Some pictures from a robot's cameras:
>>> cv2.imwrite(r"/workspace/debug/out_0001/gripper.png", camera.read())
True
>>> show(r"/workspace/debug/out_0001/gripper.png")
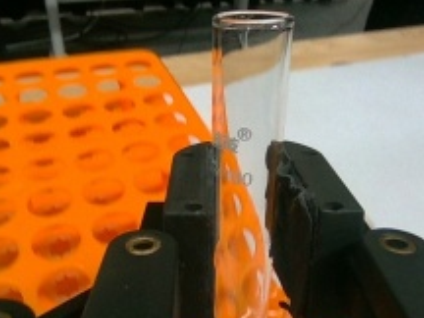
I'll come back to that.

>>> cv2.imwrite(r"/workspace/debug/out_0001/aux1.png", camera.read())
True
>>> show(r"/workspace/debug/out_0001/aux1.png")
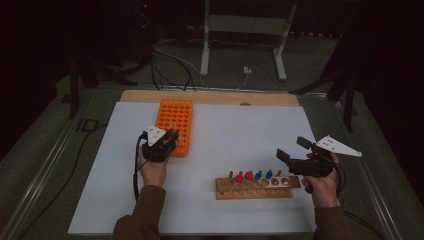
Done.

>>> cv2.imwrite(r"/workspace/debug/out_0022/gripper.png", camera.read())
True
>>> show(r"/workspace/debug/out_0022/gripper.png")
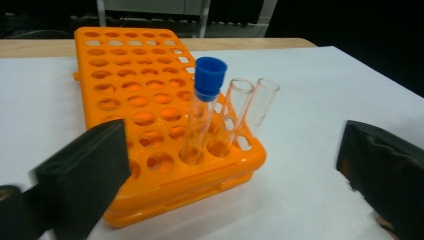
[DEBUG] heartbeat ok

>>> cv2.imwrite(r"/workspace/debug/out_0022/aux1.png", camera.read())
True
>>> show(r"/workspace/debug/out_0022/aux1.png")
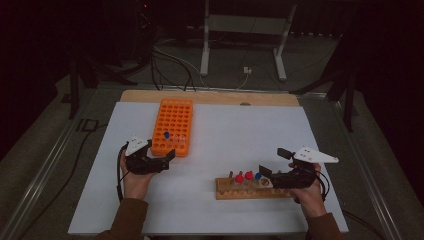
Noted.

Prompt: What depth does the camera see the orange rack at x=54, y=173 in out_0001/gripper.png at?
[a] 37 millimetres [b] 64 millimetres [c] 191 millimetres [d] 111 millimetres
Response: [c]

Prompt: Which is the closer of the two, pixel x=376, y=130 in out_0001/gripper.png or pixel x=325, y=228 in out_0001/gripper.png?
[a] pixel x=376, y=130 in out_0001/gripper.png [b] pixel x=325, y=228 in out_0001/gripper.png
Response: [b]

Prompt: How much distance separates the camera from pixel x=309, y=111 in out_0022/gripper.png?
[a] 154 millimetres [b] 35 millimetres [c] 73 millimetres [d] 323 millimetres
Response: [d]

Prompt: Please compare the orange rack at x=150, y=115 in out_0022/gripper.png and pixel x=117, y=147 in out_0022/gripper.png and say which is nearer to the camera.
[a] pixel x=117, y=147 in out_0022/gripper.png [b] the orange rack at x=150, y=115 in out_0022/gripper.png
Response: [a]

